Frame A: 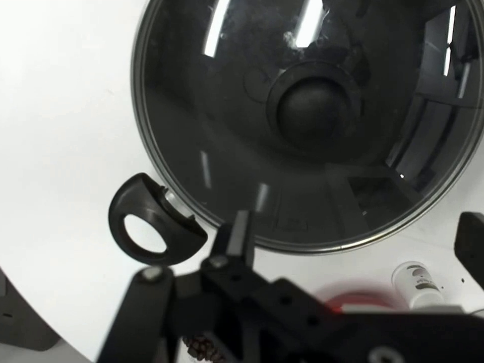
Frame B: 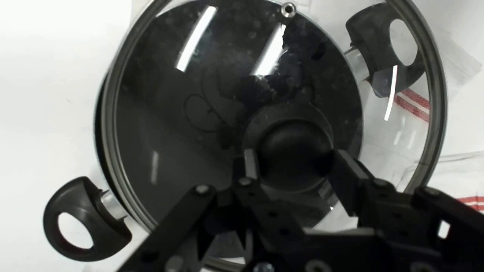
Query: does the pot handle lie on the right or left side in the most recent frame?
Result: left
